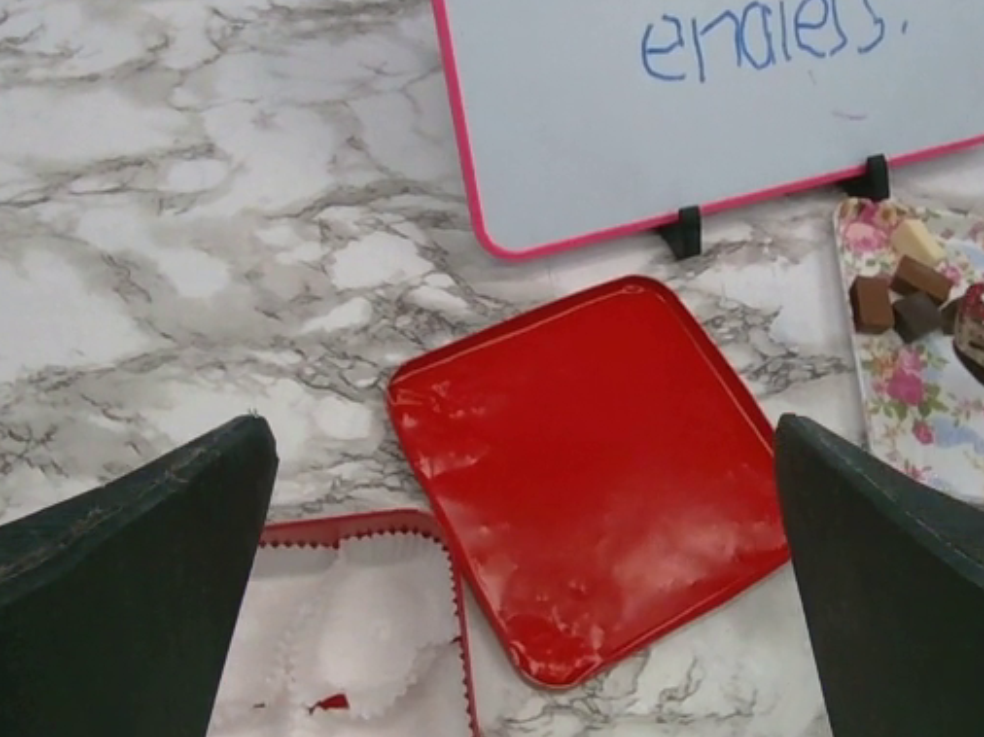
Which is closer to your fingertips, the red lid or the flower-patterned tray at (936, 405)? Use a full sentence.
When the red lid and the flower-patterned tray are compared by distance to the fingertips, the closer is the red lid.
